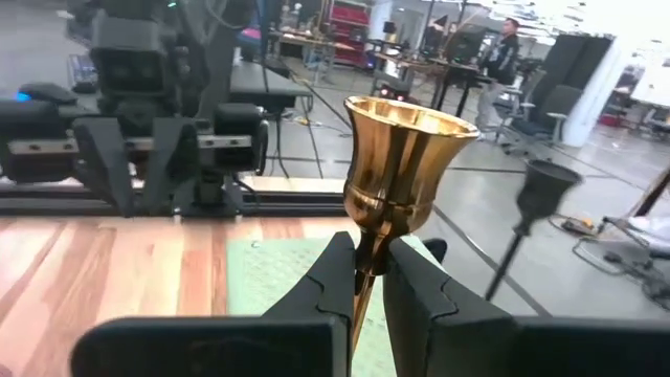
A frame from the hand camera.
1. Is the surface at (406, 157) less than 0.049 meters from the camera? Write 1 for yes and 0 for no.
0
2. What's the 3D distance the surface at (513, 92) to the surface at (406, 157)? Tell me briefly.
Looks like 5.93 meters.
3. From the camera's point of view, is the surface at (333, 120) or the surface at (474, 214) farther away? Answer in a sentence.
It's the surface at (333, 120).
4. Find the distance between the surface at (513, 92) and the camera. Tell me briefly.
Around 5.15 meters.
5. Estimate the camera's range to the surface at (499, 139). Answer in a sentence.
It's roughly 5.30 meters from the lens.
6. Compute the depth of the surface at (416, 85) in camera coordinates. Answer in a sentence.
It's 5.49 meters away.
